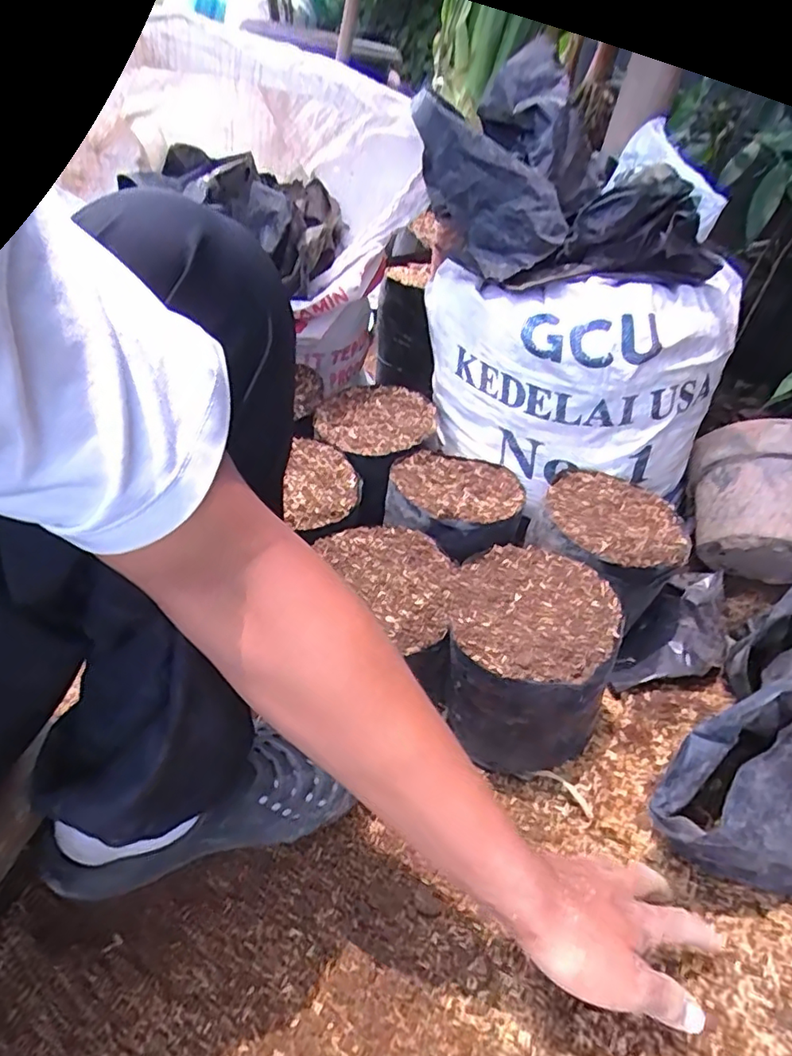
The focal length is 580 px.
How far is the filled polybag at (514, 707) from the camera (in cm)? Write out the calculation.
Edges: (446, 686), (606, 686)
Physical size ≈ 15.6 cm
Size in pixels = 606 - 446 = 160 px
Distance = focal length * physical size / size in pixels = 580 * 15.6 / 160 = 56.5 cm
